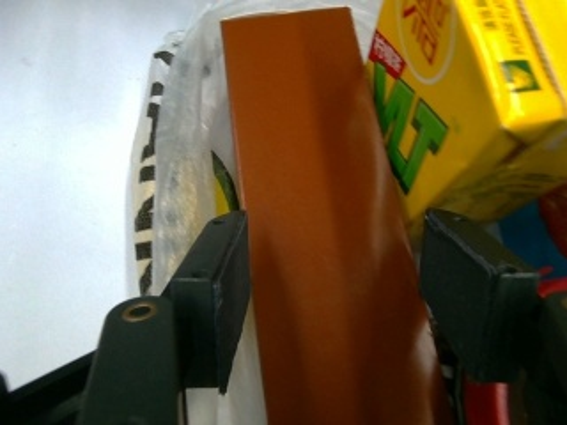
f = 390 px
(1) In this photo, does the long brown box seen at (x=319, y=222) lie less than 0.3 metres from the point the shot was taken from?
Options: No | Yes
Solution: Yes
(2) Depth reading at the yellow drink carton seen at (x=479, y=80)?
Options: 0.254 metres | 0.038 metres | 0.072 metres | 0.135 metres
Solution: 0.072 metres
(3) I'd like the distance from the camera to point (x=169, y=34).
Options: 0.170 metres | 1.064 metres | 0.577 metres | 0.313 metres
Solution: 0.170 metres
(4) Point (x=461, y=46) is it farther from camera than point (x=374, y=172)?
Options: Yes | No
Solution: No
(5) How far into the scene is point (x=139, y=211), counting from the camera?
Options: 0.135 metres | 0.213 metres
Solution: 0.135 metres
